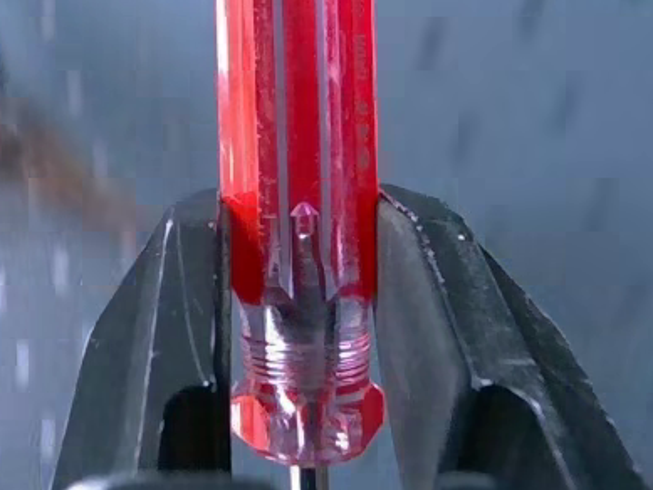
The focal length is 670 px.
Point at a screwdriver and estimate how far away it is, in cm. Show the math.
Location: (297, 121)
Edges: (220, 195), (378, 190)
Span in pixels = √((378 − 220)² + (195 − 190)²) = 158 px
Actual span ≈ 2.3 cm
Distance = focal length × actual span / span in pixels = 670 × 2.3 / 158 = 9.8 cm
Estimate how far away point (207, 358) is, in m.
0.07
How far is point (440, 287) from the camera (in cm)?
7.2
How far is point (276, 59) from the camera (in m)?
0.09
